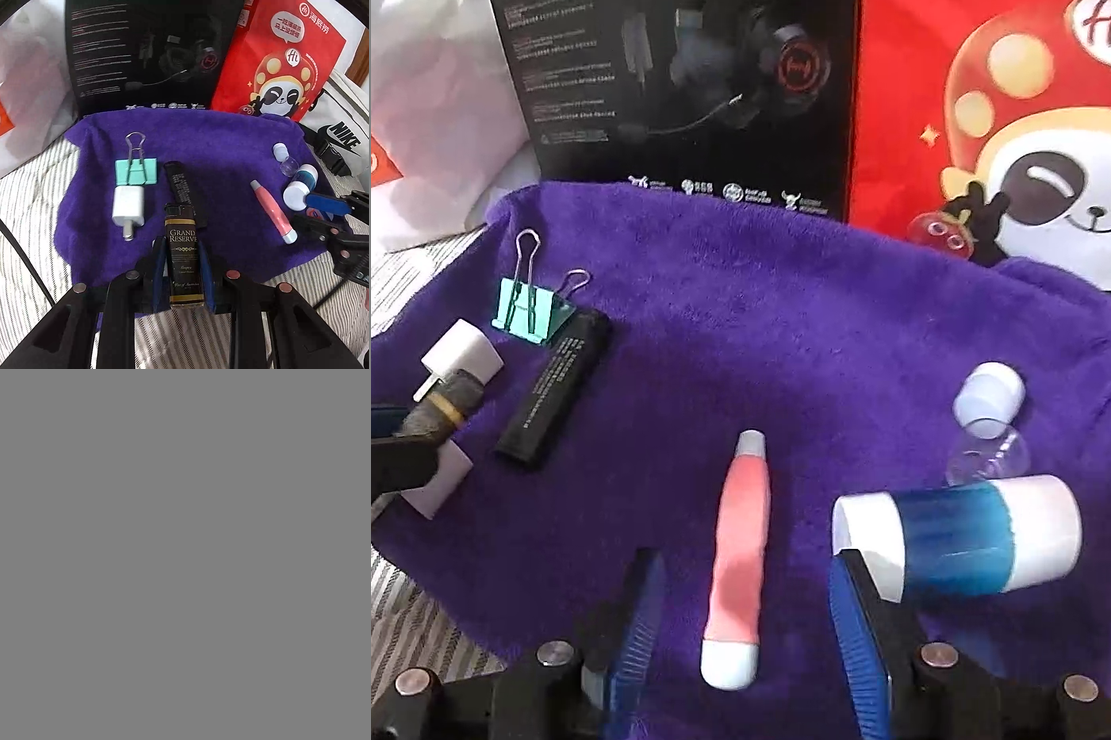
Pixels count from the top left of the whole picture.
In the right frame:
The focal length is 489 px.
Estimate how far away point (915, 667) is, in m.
0.073
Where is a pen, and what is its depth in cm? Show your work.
Location: (738, 557)
Edges: (714, 558), (765, 563)
Span in the image = √((765 - 714)² + (563 - 558)²) = 51 px
True span ≈ 1.6 cm
Depth = focal length × true span / span in the image = 489 × 1.6 / 51 = 15.3 cm
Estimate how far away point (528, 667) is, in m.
0.070
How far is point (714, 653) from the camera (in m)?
0.135
